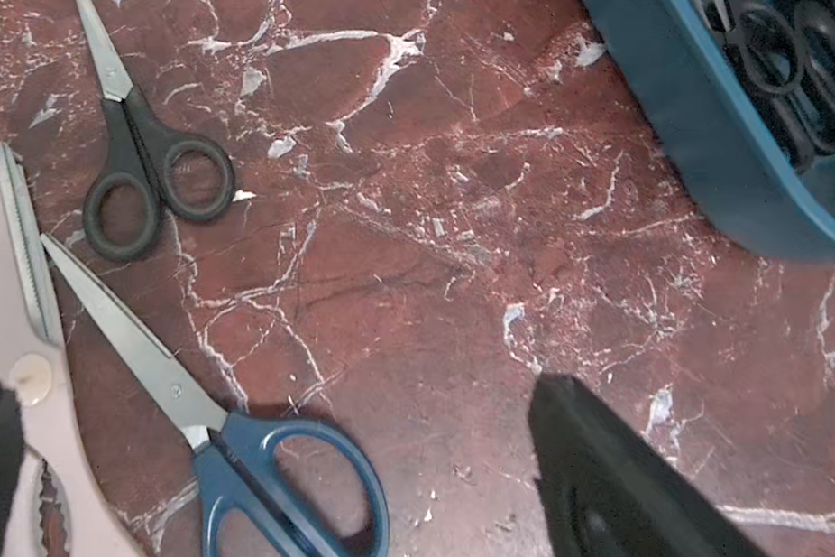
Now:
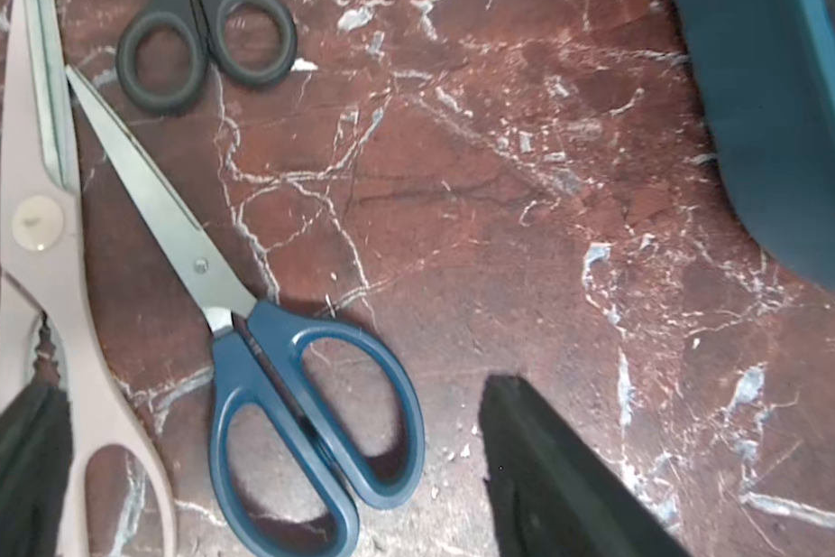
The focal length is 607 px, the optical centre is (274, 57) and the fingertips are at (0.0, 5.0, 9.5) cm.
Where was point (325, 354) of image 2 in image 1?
[294, 449]
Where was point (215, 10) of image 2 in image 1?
[161, 162]
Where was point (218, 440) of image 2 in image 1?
[209, 546]
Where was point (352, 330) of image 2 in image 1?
[314, 424]
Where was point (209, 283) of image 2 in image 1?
[185, 405]
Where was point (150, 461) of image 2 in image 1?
out of view
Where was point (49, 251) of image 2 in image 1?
[42, 403]
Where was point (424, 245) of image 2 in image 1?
[366, 334]
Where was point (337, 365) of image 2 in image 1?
[306, 458]
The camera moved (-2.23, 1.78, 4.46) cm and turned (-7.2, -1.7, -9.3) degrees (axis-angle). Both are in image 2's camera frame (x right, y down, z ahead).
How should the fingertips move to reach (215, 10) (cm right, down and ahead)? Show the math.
In image 1: (161, 162)
Lens distortion: small, but non-square pixels can throw off triangulation
Estimated depth ≈ 21.6 cm
Right of the camera = (x - centre x) * depth / focal length = (215 - 274) * 21.6 / 607 = -2.1 cm
Down from the camera = (y - centre y) * depth / focal length = (10 - 57) * 21.6 / 607 = -1.7 cm
From the fingertips = (right, down, depth) - fingertips = (-2.1, -1.7, 21.6) - (0.0, 5.0, 9.5) = (-2.1, -6.7, 12.1) cm
Between the fingers? no
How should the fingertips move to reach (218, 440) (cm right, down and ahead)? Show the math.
In image 1: (209, 546)
Lens distortion: small, but non-square pixels can throw off triangulation
Estimated depth ≈ 18.9 cm
Right of the camera ≈ -1.7 cm
Down from the camera ≈ 11.2 cm
From the fingertips = (right, down, depth) - fingertips = (-1.7, 11.2, 18.9) - (0.0, 5.0, 9.5) = (-1.7, 6.2, 9.4) cm
Between the fingers? no
